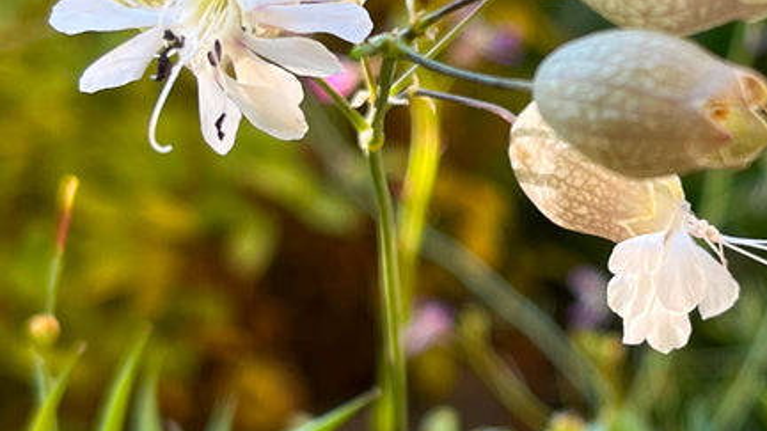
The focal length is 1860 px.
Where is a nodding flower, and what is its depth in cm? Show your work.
Pixel: (638, 235)
Edge pixels: (510, 135), (730, 305)
Size in the image = √((730 - 510)² + (305 - 135)²) = 278 px
Real size ≈ 1.9 cm
Depth = focal length × real size / size in the image = 1860 × 1.9 / 278 = 12.7 cm
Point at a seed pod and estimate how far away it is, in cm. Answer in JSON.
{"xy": [654, 103], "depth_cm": 11.2}
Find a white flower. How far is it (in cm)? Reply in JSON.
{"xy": [213, 2], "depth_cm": 12.7}
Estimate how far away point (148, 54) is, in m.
0.124
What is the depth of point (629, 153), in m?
0.113
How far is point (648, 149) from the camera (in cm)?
11.2
